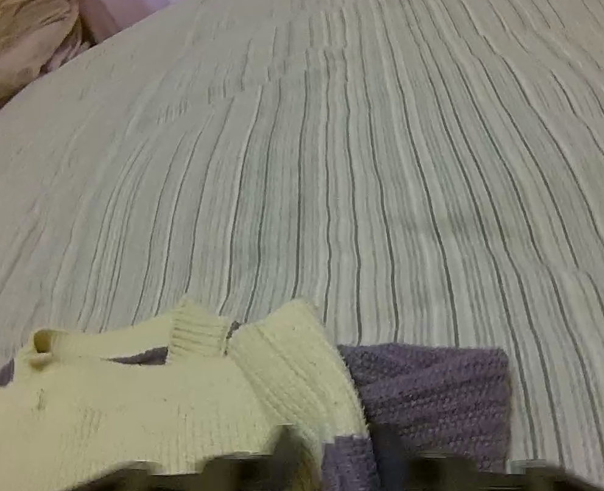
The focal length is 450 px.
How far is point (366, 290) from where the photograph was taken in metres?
0.22

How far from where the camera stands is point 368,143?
0.30 m

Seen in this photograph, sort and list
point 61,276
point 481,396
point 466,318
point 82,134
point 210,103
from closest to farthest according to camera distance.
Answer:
point 481,396 → point 466,318 → point 61,276 → point 210,103 → point 82,134

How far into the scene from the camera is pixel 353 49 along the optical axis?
0.42 meters

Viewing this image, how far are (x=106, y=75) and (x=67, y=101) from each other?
97mm

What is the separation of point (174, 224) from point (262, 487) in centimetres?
26.9

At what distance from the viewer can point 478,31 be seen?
36.8cm

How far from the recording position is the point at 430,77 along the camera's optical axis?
0.34m

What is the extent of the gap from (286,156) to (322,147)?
0.03 meters

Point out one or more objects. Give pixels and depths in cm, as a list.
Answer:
- bedspread (453, 147): 26.9 cm
- pink pillow (26, 38): 109.6 cm

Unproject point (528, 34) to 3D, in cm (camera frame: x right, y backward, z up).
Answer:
(19.4, -33.9, 19.8)

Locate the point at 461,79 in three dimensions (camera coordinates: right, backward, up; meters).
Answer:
(0.118, -0.317, 0.131)

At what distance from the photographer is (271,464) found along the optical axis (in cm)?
8.9

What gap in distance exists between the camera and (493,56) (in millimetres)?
330

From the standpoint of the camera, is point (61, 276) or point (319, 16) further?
point (319, 16)

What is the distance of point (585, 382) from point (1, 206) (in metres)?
0.70

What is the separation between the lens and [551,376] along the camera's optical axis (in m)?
0.16

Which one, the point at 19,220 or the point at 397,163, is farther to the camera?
the point at 19,220
